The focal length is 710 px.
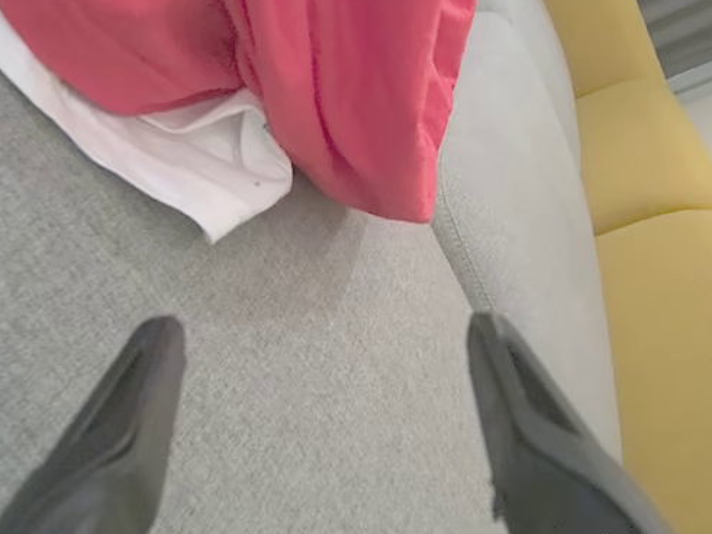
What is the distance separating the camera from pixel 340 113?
0.682 ft

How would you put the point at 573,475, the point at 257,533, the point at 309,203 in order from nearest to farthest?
the point at 573,475
the point at 257,533
the point at 309,203

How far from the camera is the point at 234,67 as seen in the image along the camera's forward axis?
20.3 cm

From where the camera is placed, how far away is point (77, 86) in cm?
17.9

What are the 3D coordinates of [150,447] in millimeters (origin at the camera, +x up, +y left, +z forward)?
(-21, 24, 83)

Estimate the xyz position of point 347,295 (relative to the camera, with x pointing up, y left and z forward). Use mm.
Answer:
(-11, 4, 281)

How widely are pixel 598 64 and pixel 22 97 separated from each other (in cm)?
289.7

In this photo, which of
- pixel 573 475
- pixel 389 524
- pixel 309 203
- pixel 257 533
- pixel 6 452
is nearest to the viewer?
pixel 573 475

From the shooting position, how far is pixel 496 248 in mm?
704

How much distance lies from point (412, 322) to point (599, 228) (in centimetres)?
156.1

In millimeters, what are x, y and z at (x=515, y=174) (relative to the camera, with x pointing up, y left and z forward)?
(111, -191, 867)

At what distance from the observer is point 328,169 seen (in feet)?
0.760

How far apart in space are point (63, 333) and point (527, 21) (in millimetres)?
1977

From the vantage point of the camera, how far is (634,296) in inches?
56.39

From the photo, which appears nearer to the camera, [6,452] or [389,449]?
[6,452]

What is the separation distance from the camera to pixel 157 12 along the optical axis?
166 millimetres

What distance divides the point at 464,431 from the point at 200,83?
0.715 ft

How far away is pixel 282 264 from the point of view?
9.61 inches

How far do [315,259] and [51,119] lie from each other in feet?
0.381

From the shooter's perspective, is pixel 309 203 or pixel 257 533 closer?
pixel 257 533

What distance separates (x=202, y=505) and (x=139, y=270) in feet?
0.205

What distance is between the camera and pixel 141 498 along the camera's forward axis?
8.0cm
